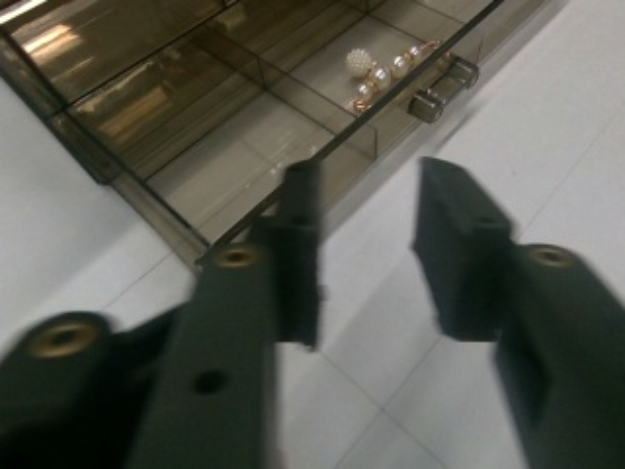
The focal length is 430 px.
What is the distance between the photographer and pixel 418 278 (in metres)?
0.140

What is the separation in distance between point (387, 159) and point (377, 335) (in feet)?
0.235

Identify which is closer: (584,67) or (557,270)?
(557,270)

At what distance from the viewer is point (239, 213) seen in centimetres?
16.4

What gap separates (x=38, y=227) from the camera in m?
0.174

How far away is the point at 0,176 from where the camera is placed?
0.630 ft

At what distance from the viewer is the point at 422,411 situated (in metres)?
0.119

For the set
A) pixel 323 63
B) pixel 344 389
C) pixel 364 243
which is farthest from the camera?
pixel 323 63

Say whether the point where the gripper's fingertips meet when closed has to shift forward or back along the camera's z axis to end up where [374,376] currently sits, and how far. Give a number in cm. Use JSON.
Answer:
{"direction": "forward", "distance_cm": 1.9}

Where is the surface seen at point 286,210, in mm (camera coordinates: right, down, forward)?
(-5, -5, 83)

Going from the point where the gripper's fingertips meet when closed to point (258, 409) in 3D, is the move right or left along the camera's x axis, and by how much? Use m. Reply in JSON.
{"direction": "left", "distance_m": 0.018}

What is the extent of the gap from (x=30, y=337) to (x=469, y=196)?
0.077 m

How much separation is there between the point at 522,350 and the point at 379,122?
4.06 inches

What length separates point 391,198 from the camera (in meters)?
0.158

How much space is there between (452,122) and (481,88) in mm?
25

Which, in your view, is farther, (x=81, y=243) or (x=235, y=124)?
(x=235, y=124)

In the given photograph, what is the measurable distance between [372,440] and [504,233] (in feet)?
0.244

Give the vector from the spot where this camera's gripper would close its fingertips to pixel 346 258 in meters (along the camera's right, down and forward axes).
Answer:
(0.000, 0.013, 0.041)

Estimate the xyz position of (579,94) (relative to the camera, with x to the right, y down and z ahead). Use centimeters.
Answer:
(11.4, -6.0, 17.2)

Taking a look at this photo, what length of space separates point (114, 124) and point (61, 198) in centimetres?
4.1

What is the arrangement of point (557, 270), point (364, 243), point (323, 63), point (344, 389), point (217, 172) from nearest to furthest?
point (557, 270) < point (344, 389) < point (364, 243) < point (217, 172) < point (323, 63)

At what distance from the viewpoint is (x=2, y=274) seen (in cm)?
16.5

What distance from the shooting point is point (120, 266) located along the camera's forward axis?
15.9 cm

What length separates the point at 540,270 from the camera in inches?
2.68

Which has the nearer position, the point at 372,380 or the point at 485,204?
the point at 485,204

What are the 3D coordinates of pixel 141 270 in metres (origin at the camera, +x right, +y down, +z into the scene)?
(-0.061, 0.013, 0.157)

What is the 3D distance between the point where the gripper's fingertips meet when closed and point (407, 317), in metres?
0.045
